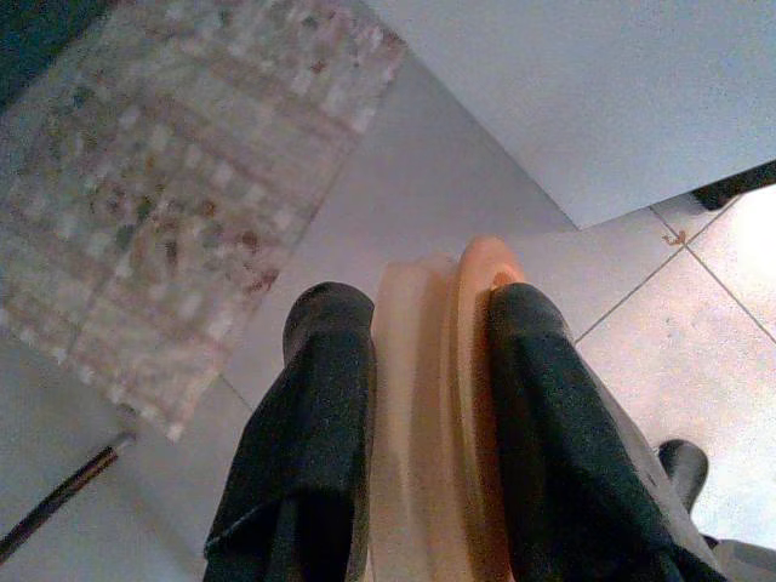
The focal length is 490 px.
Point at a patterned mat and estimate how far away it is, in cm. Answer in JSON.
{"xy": [159, 182], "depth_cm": 69.7}
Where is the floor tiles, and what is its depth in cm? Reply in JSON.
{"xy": [412, 195], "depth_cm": 67.0}
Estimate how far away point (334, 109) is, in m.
0.68
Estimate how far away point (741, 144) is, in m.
0.30
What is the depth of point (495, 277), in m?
0.10
